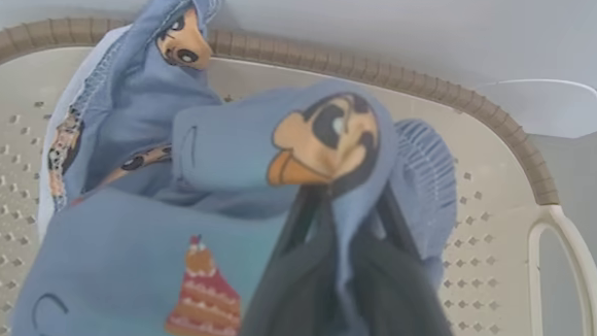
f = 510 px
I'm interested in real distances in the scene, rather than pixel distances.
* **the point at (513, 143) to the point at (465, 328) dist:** 107 mm
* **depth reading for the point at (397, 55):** 275 mm
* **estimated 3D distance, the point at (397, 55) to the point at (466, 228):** 109 mm
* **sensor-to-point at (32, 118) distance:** 267 mm
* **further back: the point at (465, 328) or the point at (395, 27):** the point at (465, 328)
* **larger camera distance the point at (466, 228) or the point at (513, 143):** the point at (466, 228)
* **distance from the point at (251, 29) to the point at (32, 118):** 119 mm
